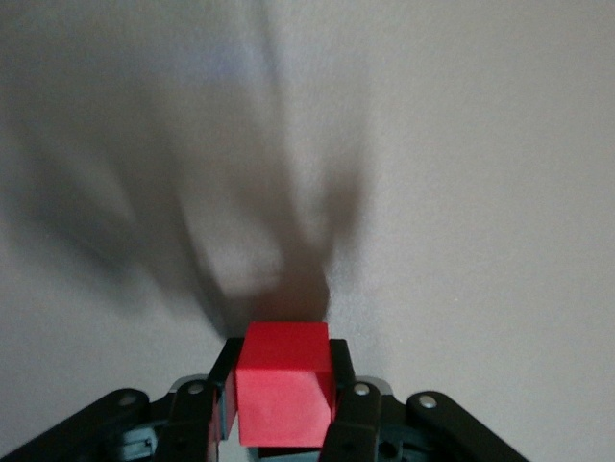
Q: From the camera's viewpoint, is point (x=376, y=415) closer in than the red cube at (x=284, y=394)?
1) Yes 2) No
A: 1)
Q: Tell me the distance from the viewpoint to point (x=285, y=318).
1) 17.2 cm 2) 37.2 cm 3) 8.0 cm 4) 80.1 cm
A: 1)
Q: Does point (x=581, y=389) appear closer to the camera than point (x=87, y=137) in this picture?
1) No 2) Yes
A: 1)
Q: So how far is point (x=581, y=389) from the red cube at (x=284, y=394)?
1) 8.9 cm 2) 18.7 cm
A: 2)
